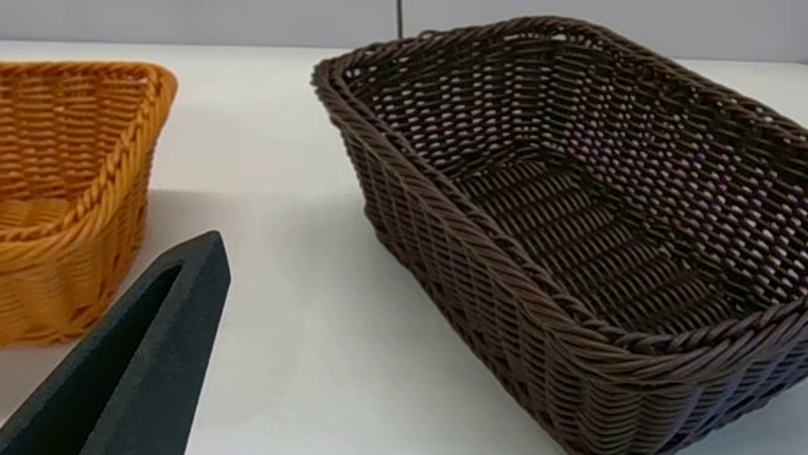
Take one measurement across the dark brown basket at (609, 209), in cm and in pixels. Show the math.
True span: about 18.9 cm
Opposite edges: (448, 319), (716, 85)
Apparent span = sqrt((716 - 448)^2 + (319 - 85)^2) = 356 px
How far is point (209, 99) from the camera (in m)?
0.60
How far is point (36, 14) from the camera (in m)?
0.67
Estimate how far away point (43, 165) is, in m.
0.48
